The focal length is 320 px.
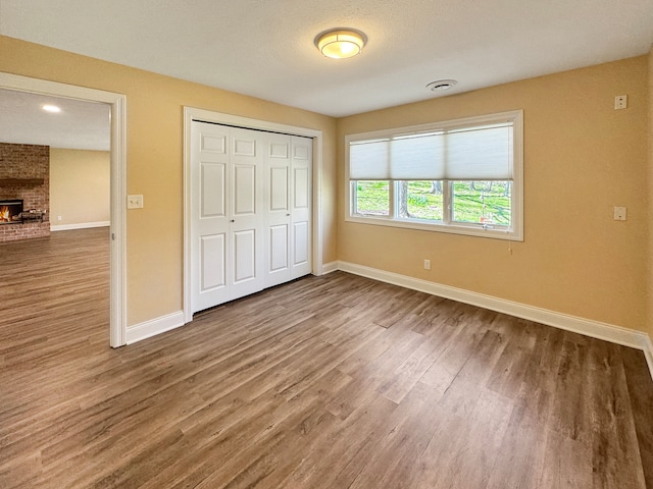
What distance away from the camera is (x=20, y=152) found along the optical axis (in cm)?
775

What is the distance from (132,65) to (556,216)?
4.17 m

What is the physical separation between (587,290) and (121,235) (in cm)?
431

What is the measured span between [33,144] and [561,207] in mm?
10933

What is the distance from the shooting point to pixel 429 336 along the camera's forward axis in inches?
117

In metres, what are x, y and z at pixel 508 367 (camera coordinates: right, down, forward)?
(1.43, 0.96, 2.47)

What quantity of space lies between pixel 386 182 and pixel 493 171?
1.47 m

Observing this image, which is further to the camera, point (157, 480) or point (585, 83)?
point (585, 83)

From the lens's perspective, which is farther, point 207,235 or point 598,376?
point 207,235

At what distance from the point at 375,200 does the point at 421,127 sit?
1201 millimetres

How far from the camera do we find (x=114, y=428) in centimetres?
184

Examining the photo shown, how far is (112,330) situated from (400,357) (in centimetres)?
253

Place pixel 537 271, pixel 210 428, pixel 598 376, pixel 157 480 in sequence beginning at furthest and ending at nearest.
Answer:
pixel 537 271
pixel 598 376
pixel 210 428
pixel 157 480

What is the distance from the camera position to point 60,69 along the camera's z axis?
7.93ft

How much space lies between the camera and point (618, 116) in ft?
8.91

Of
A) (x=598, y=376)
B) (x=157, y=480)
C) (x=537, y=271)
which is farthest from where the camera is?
(x=537, y=271)

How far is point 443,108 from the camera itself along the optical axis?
3.76 meters

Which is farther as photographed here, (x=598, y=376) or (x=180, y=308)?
(x=180, y=308)

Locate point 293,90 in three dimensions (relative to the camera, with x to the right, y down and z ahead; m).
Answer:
(-0.37, -1.72, 3.50)

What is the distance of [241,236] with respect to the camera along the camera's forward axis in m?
3.92

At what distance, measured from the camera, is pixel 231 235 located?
3.79 metres

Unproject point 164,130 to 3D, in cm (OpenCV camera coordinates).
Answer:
(-155, -109, 301)

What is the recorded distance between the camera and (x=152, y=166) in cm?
295
